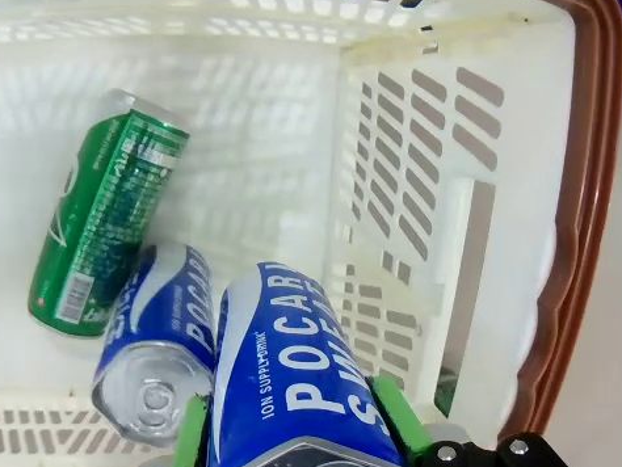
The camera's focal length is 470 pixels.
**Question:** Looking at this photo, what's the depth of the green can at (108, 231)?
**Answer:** Roughly 23.3 centimetres.

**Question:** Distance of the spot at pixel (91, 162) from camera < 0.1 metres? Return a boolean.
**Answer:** False

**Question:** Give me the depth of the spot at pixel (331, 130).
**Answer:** Roughly 30.2 centimetres.

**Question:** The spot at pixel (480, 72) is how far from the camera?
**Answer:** Roughly 16.1 centimetres.

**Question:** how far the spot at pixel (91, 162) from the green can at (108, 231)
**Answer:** Roughly 3.8 centimetres.

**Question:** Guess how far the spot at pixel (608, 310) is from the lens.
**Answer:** Roughly 44.5 centimetres.

